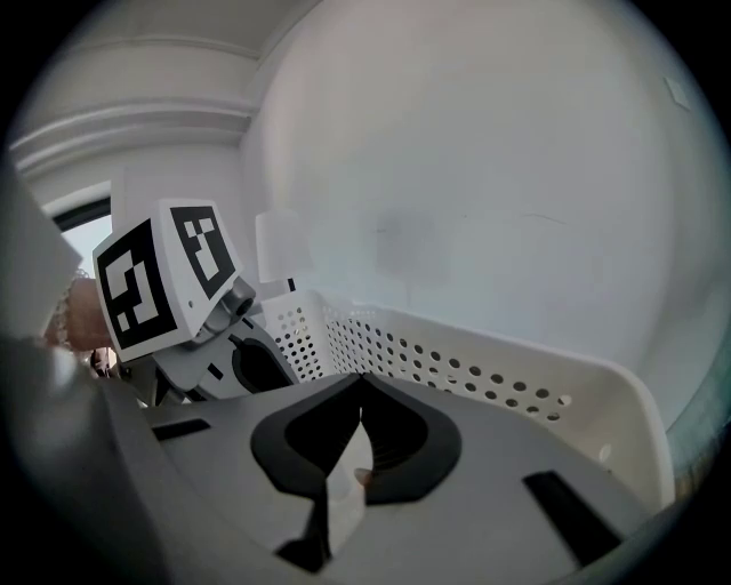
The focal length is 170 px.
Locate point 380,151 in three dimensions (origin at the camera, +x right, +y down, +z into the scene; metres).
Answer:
(0.043, -0.426, 0.444)

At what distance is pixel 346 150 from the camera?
1.660ft

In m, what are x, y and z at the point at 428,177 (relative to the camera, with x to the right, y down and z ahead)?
(0.166, -0.302, 0.399)

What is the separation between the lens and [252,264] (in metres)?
1.337

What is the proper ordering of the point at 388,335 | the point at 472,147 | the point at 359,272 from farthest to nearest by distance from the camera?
the point at 359,272 > the point at 472,147 > the point at 388,335

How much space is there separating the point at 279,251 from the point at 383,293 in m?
0.365

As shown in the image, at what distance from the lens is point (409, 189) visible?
0.441 m

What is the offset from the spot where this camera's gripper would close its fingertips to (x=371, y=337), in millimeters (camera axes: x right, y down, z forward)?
(12, -2, 78)

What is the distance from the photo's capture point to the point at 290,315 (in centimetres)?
24.3

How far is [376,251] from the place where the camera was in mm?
576

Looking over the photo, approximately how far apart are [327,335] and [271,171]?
3.448ft

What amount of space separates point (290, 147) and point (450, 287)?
0.934 meters

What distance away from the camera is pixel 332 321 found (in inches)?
9.41

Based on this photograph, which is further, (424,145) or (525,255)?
(424,145)

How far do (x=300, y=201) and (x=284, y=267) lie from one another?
49.2 centimetres

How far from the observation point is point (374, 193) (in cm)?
51.0

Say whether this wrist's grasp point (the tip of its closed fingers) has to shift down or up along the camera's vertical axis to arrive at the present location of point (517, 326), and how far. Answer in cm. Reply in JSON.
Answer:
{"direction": "down", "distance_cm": 4.2}

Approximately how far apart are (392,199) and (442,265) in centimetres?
24.6

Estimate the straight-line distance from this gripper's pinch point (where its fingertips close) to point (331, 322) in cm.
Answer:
14.2

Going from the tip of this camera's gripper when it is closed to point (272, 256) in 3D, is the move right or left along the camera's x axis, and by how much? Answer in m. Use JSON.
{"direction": "left", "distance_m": 0.227}

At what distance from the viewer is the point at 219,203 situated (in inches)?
40.72

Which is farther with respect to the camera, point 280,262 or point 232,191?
point 232,191

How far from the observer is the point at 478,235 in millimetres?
378

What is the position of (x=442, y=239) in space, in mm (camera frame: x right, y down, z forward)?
(205, -139, 436)

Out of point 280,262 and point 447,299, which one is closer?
point 280,262

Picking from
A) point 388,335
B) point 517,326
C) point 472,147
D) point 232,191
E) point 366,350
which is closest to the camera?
point 388,335

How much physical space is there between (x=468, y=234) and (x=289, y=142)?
2.964 ft
